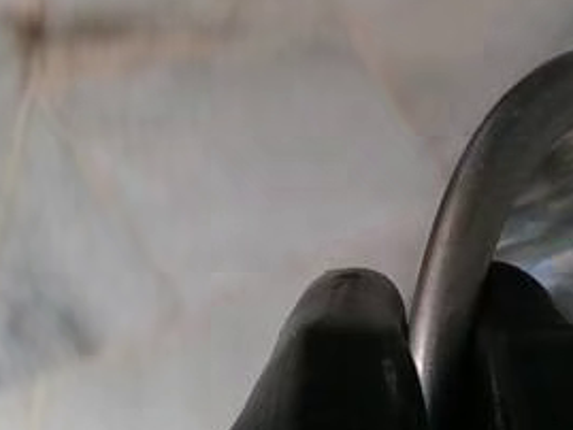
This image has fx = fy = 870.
How far into the scene is pixel (x=290, y=141), counting from the camera? In cm, please. Write numbers in words. -> seventy-one centimetres
Is the gap between the camera and pixel (x=177, y=397) smaller than 34 centimetres? Reply YES or NO. -> NO
How far does the camera sit from pixel (x=199, y=167)? In cm, please. Write numbers in words. -> seventy-one centimetres
is pixel (x=380, y=348) nearer to camera compared to pixel (x=22, y=309)
Reply YES or NO. -> YES
So how far away from us is pixel (x=437, y=245) in this picture? In cm, please. Write numbers in words. -> eight centimetres
